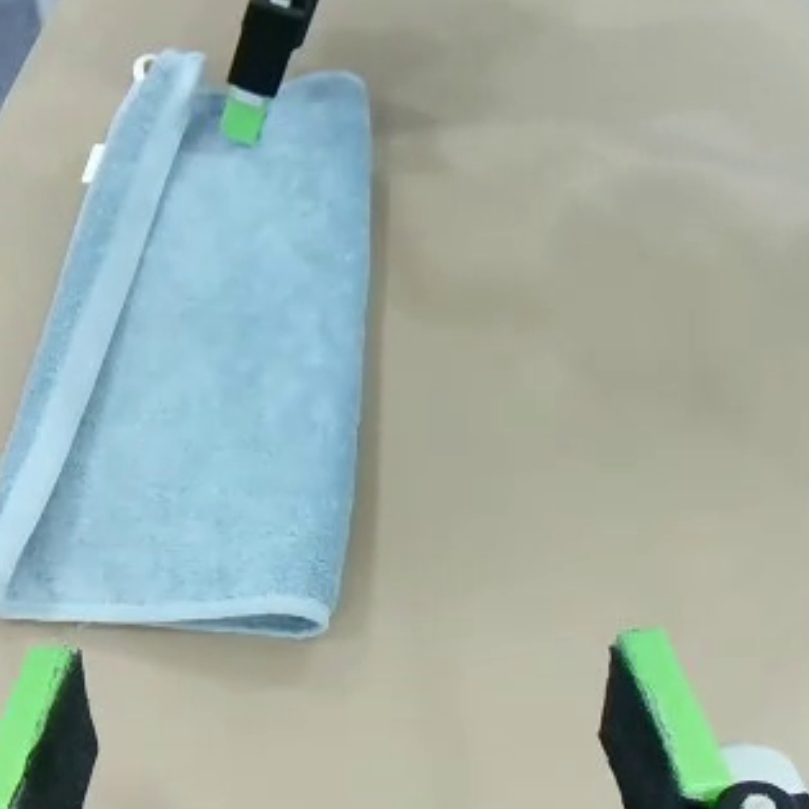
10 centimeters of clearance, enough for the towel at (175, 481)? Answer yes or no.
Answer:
No.
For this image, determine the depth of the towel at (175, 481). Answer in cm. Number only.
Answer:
40.4
